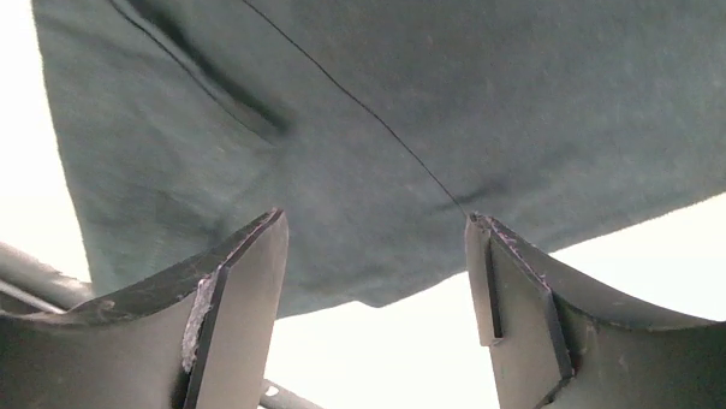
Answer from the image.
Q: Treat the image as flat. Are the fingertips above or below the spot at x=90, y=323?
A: above
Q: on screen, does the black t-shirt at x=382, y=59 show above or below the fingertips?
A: above
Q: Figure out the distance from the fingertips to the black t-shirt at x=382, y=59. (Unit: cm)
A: 6.6
